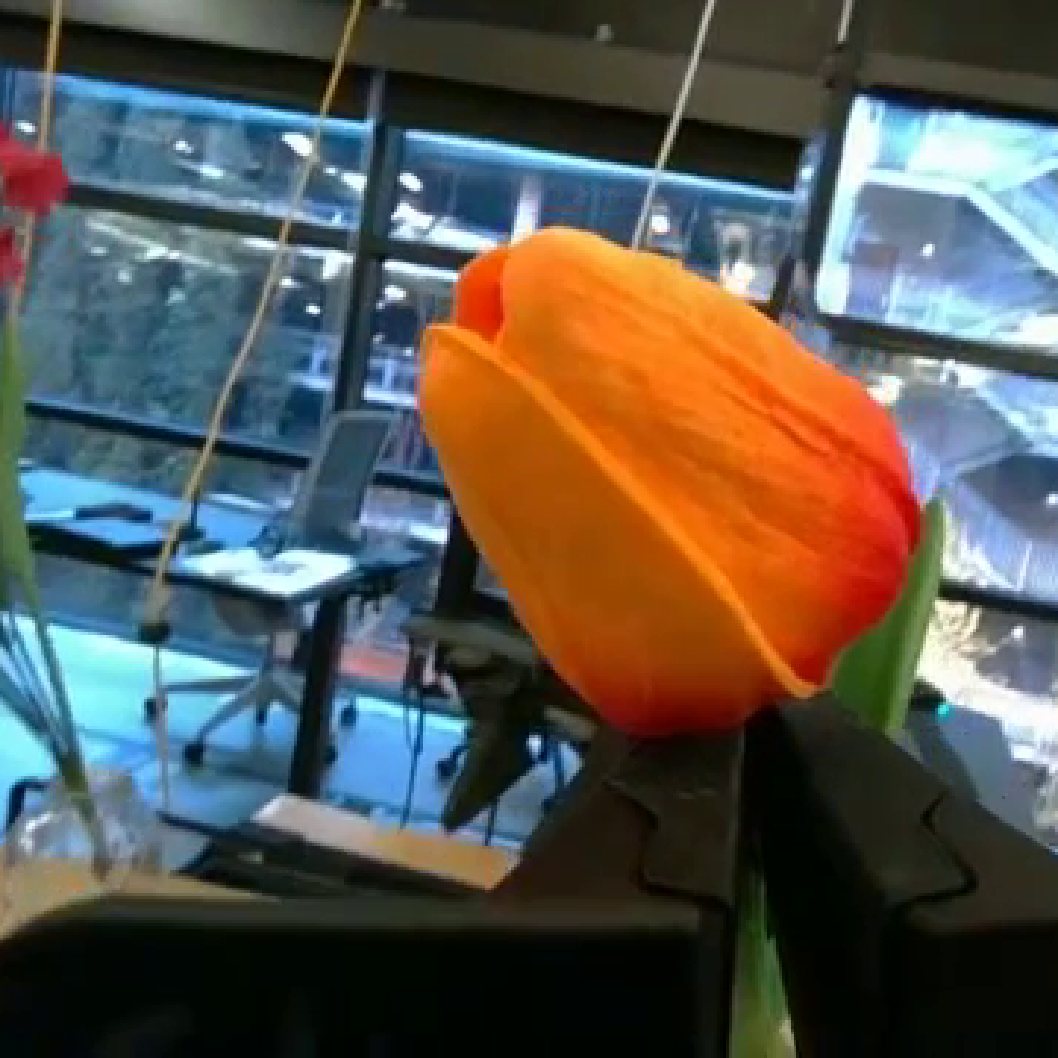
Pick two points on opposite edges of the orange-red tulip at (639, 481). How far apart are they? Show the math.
Actual size ≈ 3.9 cm
Opposite edges: (521, 616), (775, 327)
Size in the image = √((775 − 521)² + (616 − 327)²) = 385 px
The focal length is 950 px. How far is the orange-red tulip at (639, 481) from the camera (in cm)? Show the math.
Depth = focal length × actual size / size in the image = 950 × 3.9 / 385 = 9.6 cm
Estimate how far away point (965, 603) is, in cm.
340.4
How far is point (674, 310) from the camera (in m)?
0.093
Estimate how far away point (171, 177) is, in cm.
312.0
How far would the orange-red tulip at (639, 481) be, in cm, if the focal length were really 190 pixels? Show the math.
Depth = focal length × actual size / size in the image = 190 × 3.9 / 385 = 1.9 cm
